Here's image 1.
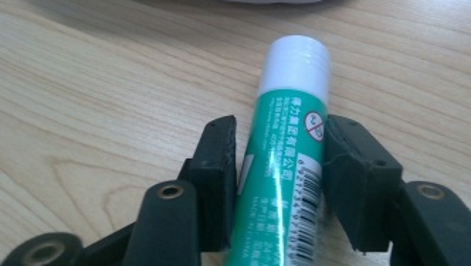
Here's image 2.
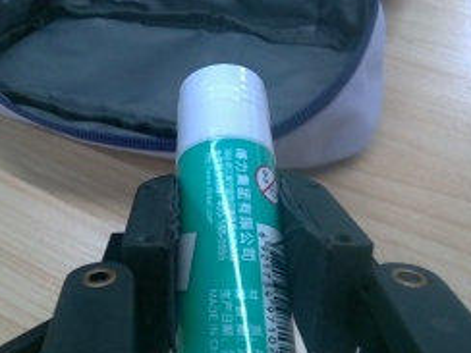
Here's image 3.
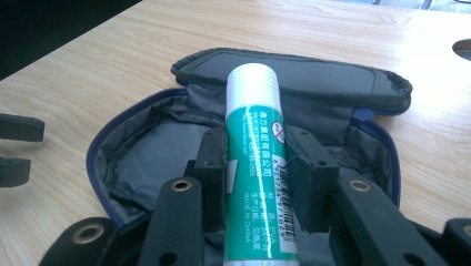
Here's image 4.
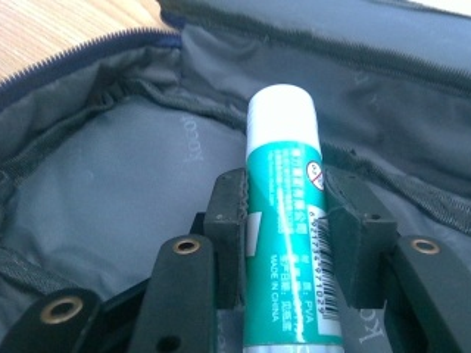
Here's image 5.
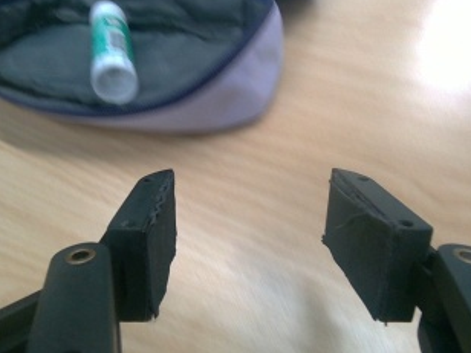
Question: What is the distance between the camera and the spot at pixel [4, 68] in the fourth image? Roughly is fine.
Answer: Looks like 19 cm.

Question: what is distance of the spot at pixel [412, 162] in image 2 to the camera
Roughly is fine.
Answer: 19 cm, roughly.

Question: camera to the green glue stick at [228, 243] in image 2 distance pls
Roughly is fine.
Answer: It's about 9 cm away.

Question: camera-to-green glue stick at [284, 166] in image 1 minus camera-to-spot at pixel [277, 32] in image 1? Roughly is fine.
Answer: Something like -7 cm.

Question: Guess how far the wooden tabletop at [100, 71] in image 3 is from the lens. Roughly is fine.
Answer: About 34 cm from the camera.

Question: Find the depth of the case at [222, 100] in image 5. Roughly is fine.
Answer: 17 cm from the camera.

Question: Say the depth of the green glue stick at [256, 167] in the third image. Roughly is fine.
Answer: 9 cm, roughly.

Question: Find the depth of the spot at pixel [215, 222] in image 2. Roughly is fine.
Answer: 9 cm from the camera.

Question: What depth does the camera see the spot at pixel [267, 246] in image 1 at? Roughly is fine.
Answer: Roughly 7 cm from the viewpoint.

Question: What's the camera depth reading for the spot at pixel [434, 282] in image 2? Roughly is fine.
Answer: The depth is 7 cm.

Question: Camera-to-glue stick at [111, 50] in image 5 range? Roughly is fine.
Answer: It's roughly 19 cm from the lens.

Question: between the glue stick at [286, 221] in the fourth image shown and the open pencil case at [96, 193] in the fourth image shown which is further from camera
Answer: The open pencil case, by depth.

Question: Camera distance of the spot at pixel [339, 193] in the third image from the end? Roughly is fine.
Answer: I'd estimate 7 cm.

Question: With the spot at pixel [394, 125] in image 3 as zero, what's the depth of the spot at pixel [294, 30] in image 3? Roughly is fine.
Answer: It's 13 cm deeper.

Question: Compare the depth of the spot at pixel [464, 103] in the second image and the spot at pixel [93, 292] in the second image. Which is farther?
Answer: The spot at pixel [464, 103] in the second image is the more distant one.

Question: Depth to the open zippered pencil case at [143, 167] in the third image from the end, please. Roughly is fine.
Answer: Looks like 21 cm.

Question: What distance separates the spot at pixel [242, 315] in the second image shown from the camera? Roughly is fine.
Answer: I'd say 8 cm.

